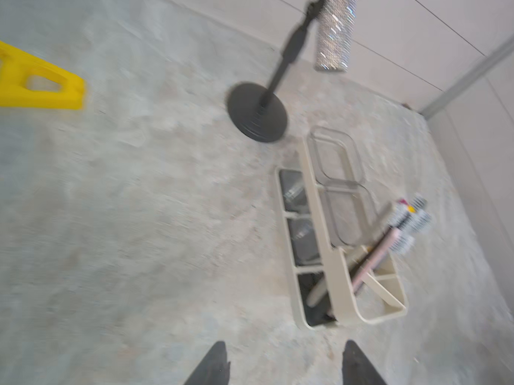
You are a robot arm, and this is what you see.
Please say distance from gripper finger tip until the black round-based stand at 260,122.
Around 0.364 m, I'd say.
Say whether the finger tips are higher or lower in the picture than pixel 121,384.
In the picture, the finger tips appear higher than pixel 121,384.
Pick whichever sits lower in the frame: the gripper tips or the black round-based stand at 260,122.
The gripper tips are lower in the frame.
